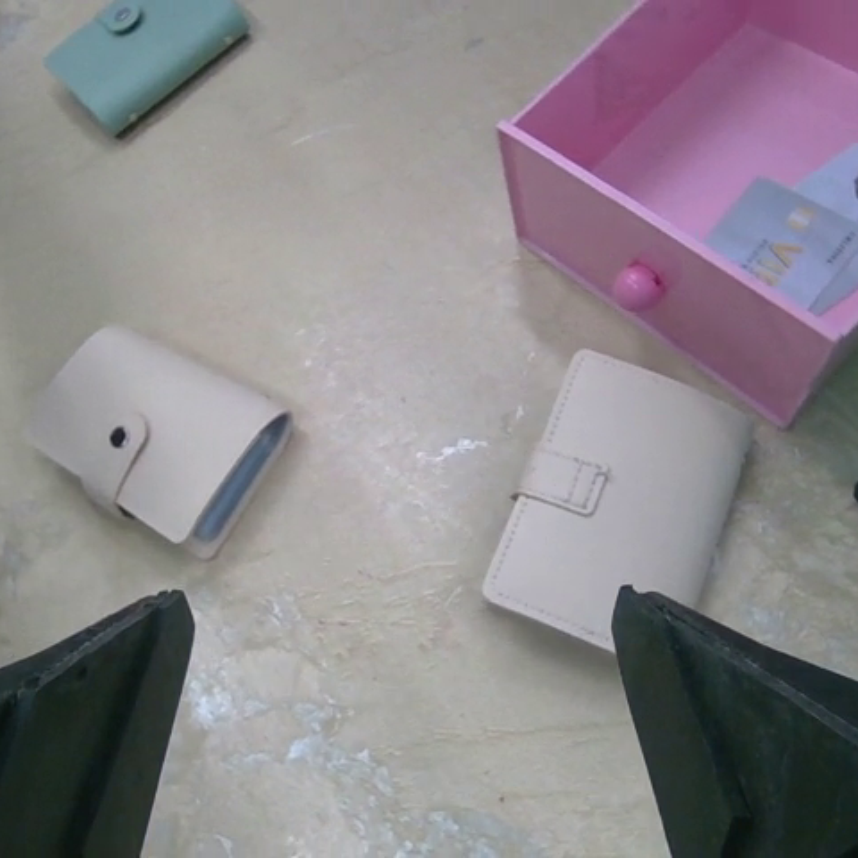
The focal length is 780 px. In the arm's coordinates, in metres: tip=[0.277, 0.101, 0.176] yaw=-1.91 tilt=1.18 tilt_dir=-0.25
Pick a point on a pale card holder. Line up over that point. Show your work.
Pale card holder: at (633, 469)
Going straight down, the gripper lands at: (496, 713)
Gap right in the image ≈ 0.059 m
Gap up in the image ≈ 0.081 m
Image right, in the arm's axes = (cos(yaw), sin(yaw)) = (cos(-1.91), sin(-1.91)) = (-0.333, -0.943)
Image up, in the arm's axes = (-sin(yaw), cos(yaw)) = (0.943, -0.333)
Move = gap right × image right + gap up × image up = 0.059 × (-0.333, -0.943) + 0.081 × (0.943, -0.333) = (0.057, -0.083) m
Goal = tip + move = (0.277, 0.101) + (0.057, -0.083) = (0.334, 0.018) m
Distance to move = √(0.057² + (-0.083)²) = 0.101 m
Lined up to begin with (within 0.02 m)? 0.101 ≥ 0.02, so no
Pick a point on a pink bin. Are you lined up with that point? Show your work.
Pink bin: at (723, 93)
Going straight down, the gripper lands at: (496, 713)
Gap right in the image ≈ 0.127 m
Gap up in the image ≈ 0.278 m
Image right, in the arm's axes = (cos(yaw), sin(yaw)) = (cos(-1.91), sin(-1.91)) = (-0.333, -0.943)
Image up, in the arm's axes = (-sin(yaw), cos(yaw)) = (0.943, -0.333)
Move = gap right × image right + gap up × image up = 0.127 × (-0.333, -0.943) + 0.278 × (0.943, -0.333) = (0.220, -0.212) m
Goal = tip + move = (0.277, 0.101) + (0.220, -0.212) = (0.497, -0.111) m
Distance to move = √(0.220² + (-0.212)²) = 0.306 m
Lined up (within 0.02 m)? 0.306 ≥ 0.02, so no
